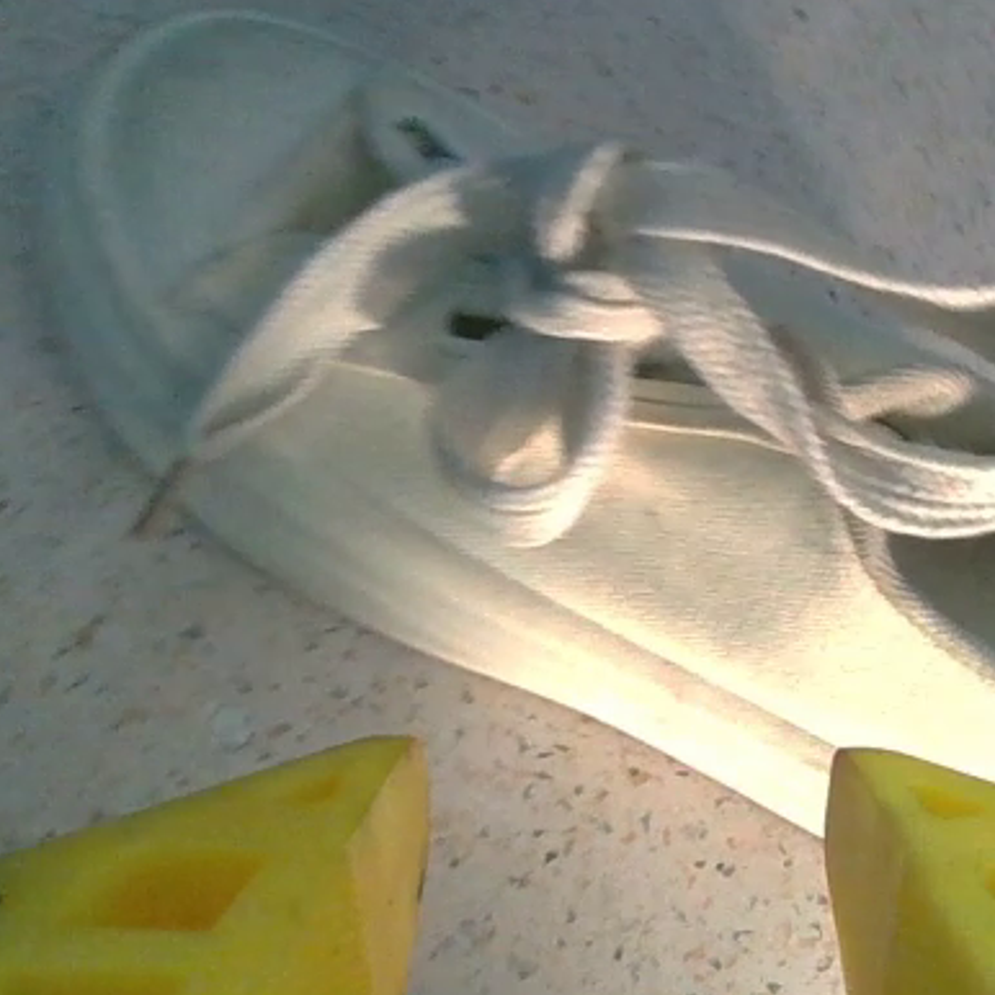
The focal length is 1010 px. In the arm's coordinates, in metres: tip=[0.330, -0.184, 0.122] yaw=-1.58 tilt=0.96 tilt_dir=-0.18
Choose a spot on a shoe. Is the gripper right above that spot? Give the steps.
Shoe: pixel (581, 421)
Spot straight below the gripper: (487, 871)
Offset right in the image ≈ 0.000 m
Offset up in the image ≈ 0.055 m
Image right, in the arm's axes = (cos(yaw), sin(yaw)) = (cos(-1.58), sin(-1.58)) = (-0.009, -1.000)
Image up, in the arm's axes = (-sin(yaw), cos(yaw)) = (1.000, -0.009)
Move = offset right × image right + offset up × image up = 0.000 × (-0.009, -1.000) + 0.055 × (1.000, -0.009) = (0.055, 0.000) m
New position = tip + move = (0.330, -0.184) + (0.055, 0.000) = (0.385, -0.184) m
Distance to move = √(0.055² + 0.000²) = 0.055 m
Lined up (within 0.02 m)? 0.055 ≥ 0.02, so no
